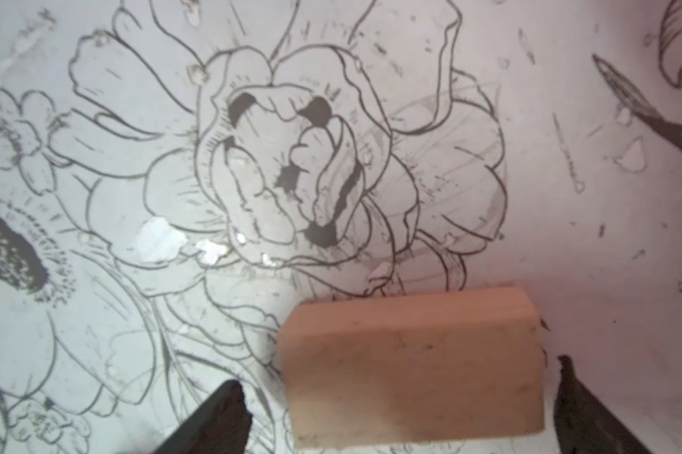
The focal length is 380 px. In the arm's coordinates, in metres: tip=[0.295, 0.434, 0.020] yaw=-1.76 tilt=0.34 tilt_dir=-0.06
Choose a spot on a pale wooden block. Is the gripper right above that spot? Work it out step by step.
Pale wooden block: pixel (409, 367)
Spot straight below the gripper: (401, 403)
Offset right in the picture: about 0.002 m
Offset up in the picture: about 0.013 m
Picture right, in the arm's axes = (cos(yaw), sin(yaw)) = (cos(-1.76), sin(-1.76)) = (-0.188, -0.982)
Picture up, in the arm's axes = (-sin(yaw), cos(yaw)) = (0.982, -0.188)
Move = offset right * picture right + offset up * picture up = 0.002 * (-0.188, -0.982) + 0.013 * (0.982, -0.188) = (0.012, -0.004) m
Target = tip + move = (0.295, 0.434) + (0.012, -0.004) = (0.307, 0.430) m
Distance to move = sqrt(0.012^2 + (-0.004)^2) = 0.013 m
Lined up (within 0.02 m)? 0.013 < 0.02, so yes
